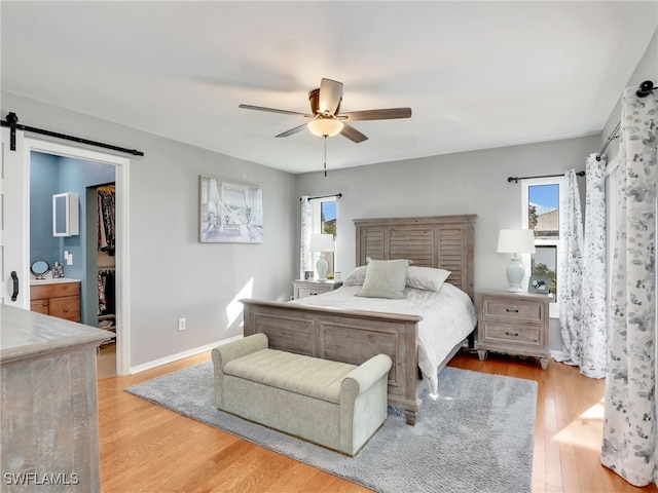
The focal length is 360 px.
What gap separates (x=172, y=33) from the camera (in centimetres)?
201

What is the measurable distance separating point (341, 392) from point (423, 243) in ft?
9.55

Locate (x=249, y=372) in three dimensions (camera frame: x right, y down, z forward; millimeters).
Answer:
(-560, 885, 2529)

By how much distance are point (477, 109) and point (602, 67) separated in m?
0.91

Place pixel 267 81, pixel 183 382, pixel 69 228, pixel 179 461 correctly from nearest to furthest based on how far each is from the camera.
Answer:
pixel 179 461 < pixel 267 81 < pixel 183 382 < pixel 69 228

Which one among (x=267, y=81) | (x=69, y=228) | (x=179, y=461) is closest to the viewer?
(x=179, y=461)

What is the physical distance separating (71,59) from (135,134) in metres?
1.41

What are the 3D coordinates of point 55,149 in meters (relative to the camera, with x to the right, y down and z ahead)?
(-2.35, -0.83, 3.08)

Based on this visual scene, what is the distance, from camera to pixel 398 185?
4.96m

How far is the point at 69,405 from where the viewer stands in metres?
0.85

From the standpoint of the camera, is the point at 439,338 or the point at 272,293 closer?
the point at 439,338

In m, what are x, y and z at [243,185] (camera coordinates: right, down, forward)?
(-1.16, -0.82, 4.85)

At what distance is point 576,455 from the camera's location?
220 centimetres

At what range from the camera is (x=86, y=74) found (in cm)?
251

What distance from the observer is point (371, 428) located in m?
2.36

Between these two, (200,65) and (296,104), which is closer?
(200,65)

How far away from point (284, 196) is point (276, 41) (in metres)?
3.65

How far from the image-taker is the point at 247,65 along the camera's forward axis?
7.72 ft

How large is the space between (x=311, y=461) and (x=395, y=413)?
33.4 inches

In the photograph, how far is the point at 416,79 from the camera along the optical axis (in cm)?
256

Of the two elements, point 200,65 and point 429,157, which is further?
point 429,157

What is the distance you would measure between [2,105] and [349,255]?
13.2 feet

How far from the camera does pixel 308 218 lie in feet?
18.6
